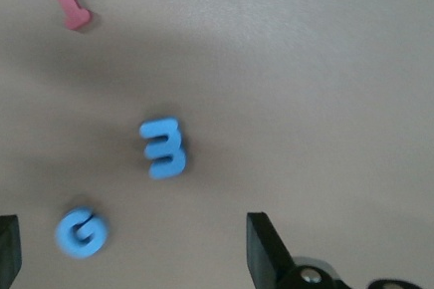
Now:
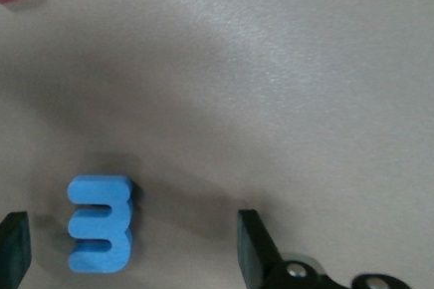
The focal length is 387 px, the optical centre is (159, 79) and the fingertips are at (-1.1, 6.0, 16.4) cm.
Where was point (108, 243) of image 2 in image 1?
[170, 158]
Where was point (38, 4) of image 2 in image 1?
[97, 25]
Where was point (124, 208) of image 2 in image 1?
[178, 133]
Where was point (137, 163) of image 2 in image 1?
[179, 109]
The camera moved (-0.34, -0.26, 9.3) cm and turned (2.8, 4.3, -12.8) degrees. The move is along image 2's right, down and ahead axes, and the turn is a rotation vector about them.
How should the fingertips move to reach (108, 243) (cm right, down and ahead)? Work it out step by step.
Same point in image 1: (170, 158)
Lens distortion: small
Without the rotation = (170, 158) rotated by (-2.8, -4.3, 12.8) degrees = (121, 175)
Shift in y = 175 - 243 = -68 px
Pixels from centre = 175 - 79 = 96 px
Depth = (focal length * move down - pixels from centre * move ahead) / shift = (387 * (-0.26) - 96 * 9.3) / (-68) = (-100.62 - 892.8) / (-68) = -993.42 / (-68) = 14.6 cm
Right of the camera = (x - centre x) * depth / focal length = (108 - 159) * 14.6 / 387 = -1.9 cm
Down from the camera = (y - centre y) * depth / focal length = (243 - 79) * 14.6 / 387 = 6.2 cm
Offset = (right, down, depth) - fingertips = (-1.9, 6.2, 14.6) - (-1.1, 6.0, 16.4) = (-0.8, 0.2, -1.8) cm
Would closing now pinch that exact spot? yes
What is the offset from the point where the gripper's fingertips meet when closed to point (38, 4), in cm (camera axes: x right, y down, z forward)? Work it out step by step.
Same point in image 1: (97, 25)
Lens distortion: small
Without the rotation = (97, 25) rotated by (-2.8, -4.3, 12.8) degrees = (79, 28)
Shift in x = 79 - 38 = 41 px
Pixels from centre = 79 - 159 = -80 px
Depth = (focal length * move right - pixels from centre * move ahead) / shift = (387 * (-0.34) - (-80) * 9.3) / 41 = (-131.58 - (-744)) / 41 = 612.42 / 41 = 14.9 cm
Right of the camera = (x - centre x) * depth / focal length = (38 - 159) * 14.9 / 387 = -4.7 cm
Down from the camera = (y - centre y) * depth / focal length = (4 - 79) * 14.9 / 387 = -2.9 cm
Offset = (right, down, depth) - fingertips = (-4.7, -2.9, 14.9) - (-1.1, 6.0, 16.4) = (-3.6, -8.9, -1.5) cm
Would closing now pinch that exact spot? no
